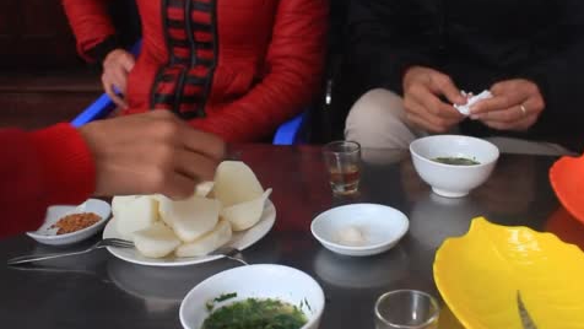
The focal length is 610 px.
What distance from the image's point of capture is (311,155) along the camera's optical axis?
1.34 m

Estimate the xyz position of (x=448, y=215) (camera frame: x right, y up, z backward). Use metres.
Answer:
(0.27, -0.09, -1.05)

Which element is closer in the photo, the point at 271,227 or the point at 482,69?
the point at 271,227

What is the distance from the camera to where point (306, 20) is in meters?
1.66

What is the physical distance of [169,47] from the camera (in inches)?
68.4

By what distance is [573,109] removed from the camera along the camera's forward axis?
1.47 m

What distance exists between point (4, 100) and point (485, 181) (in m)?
3.19

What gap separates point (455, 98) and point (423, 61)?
1.09 feet

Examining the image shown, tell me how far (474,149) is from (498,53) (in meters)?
0.52

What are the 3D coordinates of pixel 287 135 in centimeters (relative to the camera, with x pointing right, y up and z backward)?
(-1, 7, -158)

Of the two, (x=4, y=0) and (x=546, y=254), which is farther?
(x=4, y=0)

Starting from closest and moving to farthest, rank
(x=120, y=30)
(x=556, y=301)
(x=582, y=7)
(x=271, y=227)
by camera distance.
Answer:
(x=556, y=301) < (x=271, y=227) < (x=582, y=7) < (x=120, y=30)

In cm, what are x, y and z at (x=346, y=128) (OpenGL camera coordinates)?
(14, 9, -159)

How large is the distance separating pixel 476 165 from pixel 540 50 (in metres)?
0.69

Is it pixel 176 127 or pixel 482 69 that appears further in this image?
pixel 482 69

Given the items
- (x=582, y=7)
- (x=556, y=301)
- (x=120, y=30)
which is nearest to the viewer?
(x=556, y=301)

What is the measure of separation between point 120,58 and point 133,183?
44.2 inches

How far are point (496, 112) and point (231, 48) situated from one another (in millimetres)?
756

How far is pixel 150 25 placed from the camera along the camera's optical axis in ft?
5.75

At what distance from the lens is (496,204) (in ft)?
3.55

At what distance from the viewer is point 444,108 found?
134cm

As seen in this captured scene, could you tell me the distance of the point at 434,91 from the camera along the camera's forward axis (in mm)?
1419

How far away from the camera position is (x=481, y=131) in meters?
1.61
